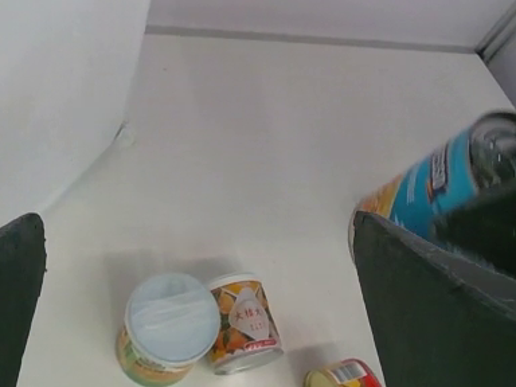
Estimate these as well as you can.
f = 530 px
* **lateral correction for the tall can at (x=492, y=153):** Right
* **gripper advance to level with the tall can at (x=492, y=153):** 3.5 inches
